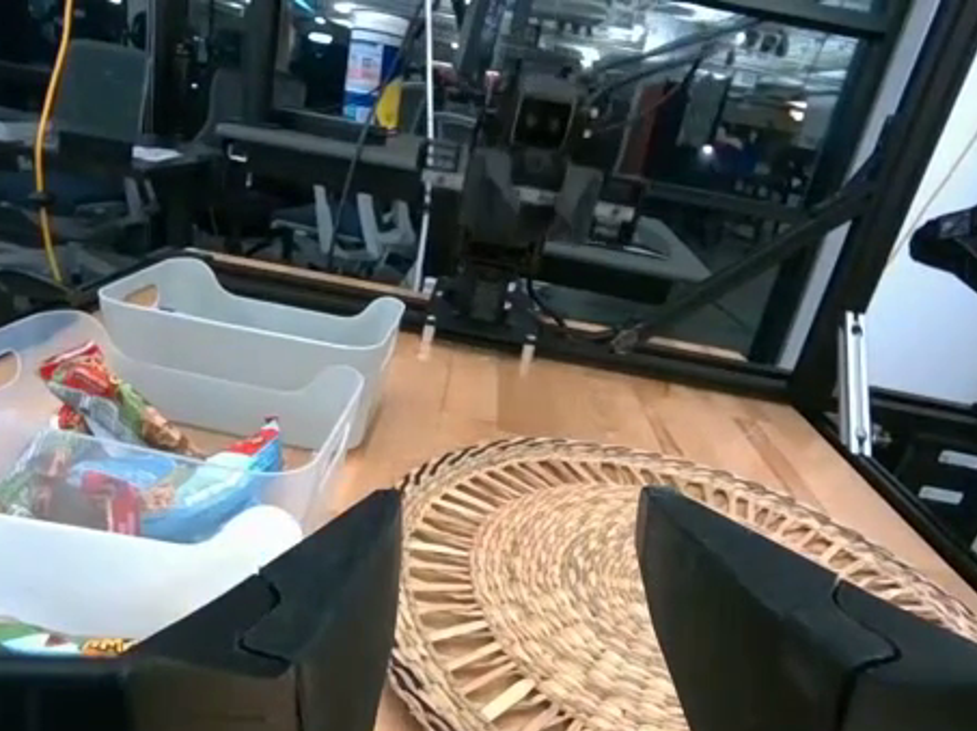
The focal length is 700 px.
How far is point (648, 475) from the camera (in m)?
0.533
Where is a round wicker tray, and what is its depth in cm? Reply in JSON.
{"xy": [531, 682], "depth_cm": 31.2}
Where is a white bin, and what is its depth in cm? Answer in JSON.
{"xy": [205, 326], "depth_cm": 44.7}
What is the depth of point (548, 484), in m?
0.489
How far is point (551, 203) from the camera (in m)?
0.549
